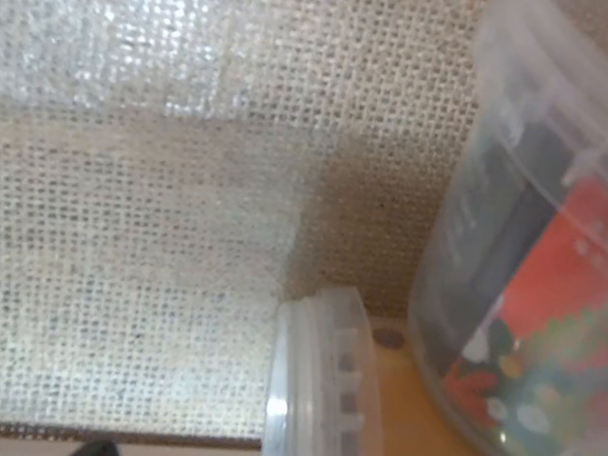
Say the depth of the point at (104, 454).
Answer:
0.103m
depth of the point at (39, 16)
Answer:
0.118m
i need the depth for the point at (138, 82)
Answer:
0.123m
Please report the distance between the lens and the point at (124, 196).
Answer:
0.140m
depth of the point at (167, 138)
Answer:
0.131m
